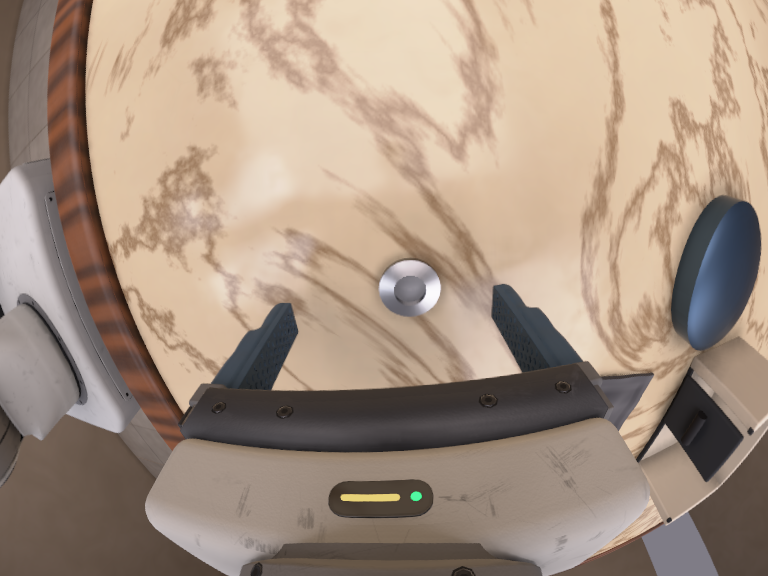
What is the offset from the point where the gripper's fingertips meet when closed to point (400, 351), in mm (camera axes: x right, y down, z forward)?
(7, 33, 47)

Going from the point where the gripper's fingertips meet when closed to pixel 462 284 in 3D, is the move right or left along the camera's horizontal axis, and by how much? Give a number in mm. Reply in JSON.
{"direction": "right", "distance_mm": 46}

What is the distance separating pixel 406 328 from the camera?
0.20 m

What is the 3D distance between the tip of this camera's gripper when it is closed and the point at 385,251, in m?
0.04

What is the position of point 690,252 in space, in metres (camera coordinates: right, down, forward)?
(0.262, -0.030, 0.162)

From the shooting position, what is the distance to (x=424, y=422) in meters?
0.06

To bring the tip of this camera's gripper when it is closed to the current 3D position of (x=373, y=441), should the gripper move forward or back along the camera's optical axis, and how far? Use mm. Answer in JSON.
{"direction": "back", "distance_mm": 104}

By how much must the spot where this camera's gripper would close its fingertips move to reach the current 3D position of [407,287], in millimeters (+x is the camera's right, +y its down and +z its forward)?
(10, -12, 24)

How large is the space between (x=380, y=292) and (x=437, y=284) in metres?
0.04

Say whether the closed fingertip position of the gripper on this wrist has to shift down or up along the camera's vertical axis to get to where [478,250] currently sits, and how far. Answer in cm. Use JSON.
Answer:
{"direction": "up", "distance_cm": 3.5}

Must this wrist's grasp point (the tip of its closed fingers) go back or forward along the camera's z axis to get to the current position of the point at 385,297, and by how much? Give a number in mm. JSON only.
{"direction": "forward", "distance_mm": 23}

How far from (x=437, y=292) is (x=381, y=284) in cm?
3.5

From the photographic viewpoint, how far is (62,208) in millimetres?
151

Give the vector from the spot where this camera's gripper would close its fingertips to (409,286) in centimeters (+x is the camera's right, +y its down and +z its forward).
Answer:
(1.1, -1.3, 2.4)

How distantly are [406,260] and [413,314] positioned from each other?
36 millimetres

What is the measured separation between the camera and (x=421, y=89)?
0.14 metres

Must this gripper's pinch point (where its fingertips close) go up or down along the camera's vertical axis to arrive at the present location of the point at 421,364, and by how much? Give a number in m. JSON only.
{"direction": "down", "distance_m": 0.044}

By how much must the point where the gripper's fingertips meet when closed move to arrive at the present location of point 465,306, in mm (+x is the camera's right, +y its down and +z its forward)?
(49, 0, 31)

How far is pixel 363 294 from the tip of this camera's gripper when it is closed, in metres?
0.04

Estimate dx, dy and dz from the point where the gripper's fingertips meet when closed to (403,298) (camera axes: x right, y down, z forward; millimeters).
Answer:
(8, -5, 27)
